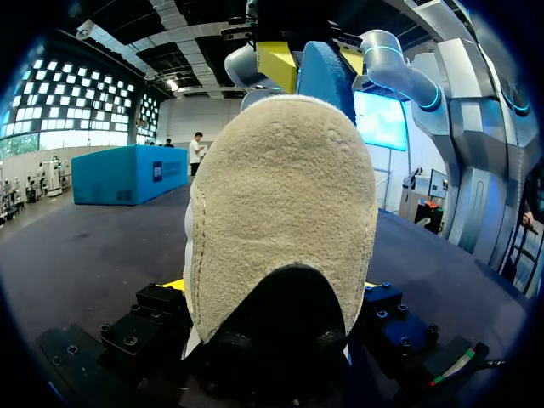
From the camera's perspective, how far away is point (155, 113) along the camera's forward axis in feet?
16.976

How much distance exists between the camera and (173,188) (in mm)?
530

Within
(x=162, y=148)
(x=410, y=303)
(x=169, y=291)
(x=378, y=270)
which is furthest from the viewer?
(x=162, y=148)

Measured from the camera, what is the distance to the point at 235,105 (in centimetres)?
564.3

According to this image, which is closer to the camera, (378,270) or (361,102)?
(378,270)

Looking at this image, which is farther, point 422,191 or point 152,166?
point 422,191

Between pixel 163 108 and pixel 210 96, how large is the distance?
1897mm

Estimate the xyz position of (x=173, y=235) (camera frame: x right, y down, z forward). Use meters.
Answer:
(-0.133, 0.037, 0.220)

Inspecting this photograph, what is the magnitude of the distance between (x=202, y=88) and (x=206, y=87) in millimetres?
197

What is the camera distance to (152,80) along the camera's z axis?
13.432 feet

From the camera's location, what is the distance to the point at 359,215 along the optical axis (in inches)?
2.18

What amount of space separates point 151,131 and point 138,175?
7060 mm

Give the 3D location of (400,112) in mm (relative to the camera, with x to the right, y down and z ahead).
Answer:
(1500, -1100, 1445)

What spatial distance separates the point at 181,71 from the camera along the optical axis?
4.060m

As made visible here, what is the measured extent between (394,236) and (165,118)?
7.391 meters

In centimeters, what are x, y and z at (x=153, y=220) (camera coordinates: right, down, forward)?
(-20.0, 2.1, 26.0)

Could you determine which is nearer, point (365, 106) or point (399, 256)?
point (399, 256)

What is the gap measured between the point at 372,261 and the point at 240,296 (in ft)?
0.628

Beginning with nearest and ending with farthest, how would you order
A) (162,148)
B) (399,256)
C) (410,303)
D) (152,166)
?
(410,303) < (399,256) < (152,166) < (162,148)

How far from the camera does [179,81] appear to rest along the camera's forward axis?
4562mm

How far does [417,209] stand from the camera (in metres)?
1.900

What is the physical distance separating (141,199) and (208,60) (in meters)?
5.385

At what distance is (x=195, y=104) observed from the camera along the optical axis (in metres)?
5.419
